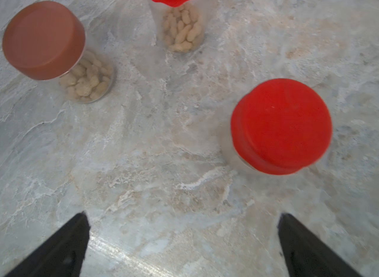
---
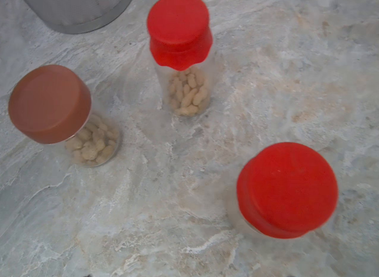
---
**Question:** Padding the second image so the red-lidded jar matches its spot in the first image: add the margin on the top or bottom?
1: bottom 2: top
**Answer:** 1: bottom

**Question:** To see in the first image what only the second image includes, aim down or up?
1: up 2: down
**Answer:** 1: up

